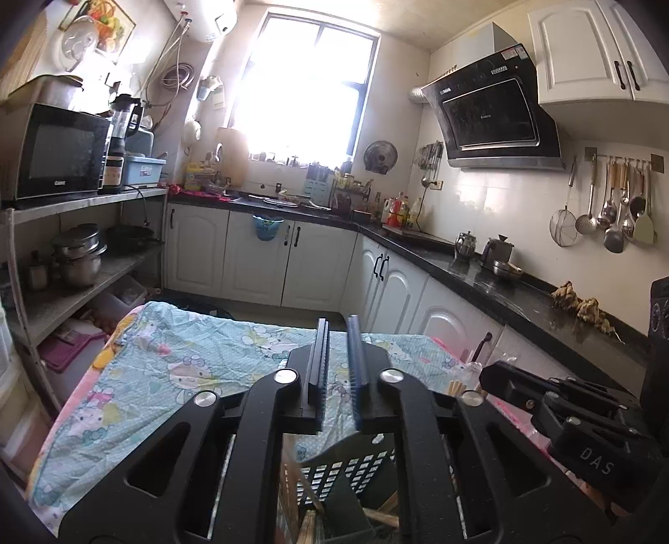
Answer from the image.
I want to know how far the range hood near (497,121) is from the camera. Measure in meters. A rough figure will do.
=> about 0.97m
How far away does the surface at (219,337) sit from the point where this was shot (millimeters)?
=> about 476mm
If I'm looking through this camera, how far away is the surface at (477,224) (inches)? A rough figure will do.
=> about 53in
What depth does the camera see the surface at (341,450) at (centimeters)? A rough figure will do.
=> about 17cm
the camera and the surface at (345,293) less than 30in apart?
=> no
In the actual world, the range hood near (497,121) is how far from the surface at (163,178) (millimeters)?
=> about 1967mm
